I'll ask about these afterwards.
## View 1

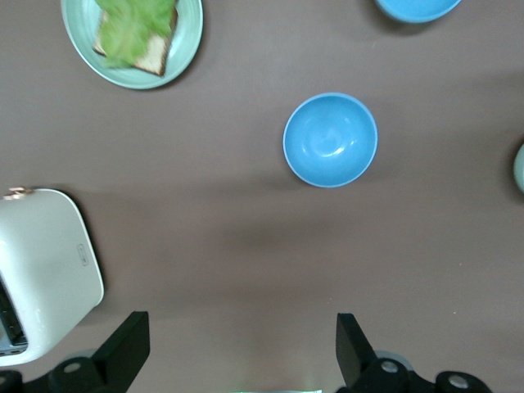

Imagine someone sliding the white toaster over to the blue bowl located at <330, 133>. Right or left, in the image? right
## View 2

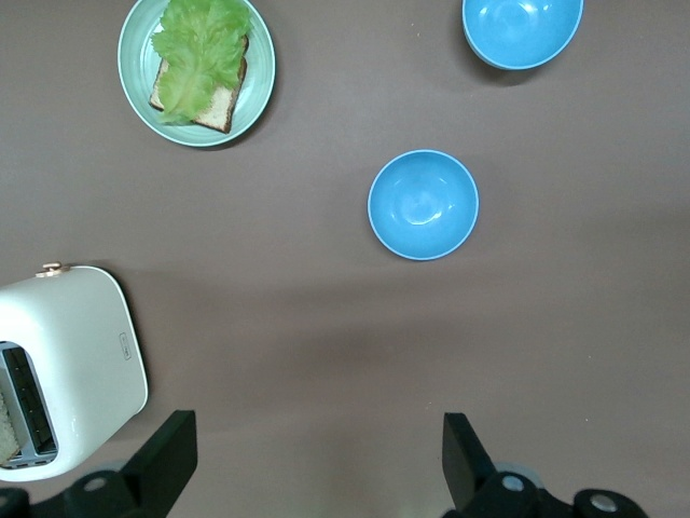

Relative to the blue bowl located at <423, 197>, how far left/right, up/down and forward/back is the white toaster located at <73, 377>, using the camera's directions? left: 406 mm / down: 214 mm / back: 84 mm
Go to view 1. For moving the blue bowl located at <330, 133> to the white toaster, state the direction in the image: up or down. down
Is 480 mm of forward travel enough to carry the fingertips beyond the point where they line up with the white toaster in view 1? yes
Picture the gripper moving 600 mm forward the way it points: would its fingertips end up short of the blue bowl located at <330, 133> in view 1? no
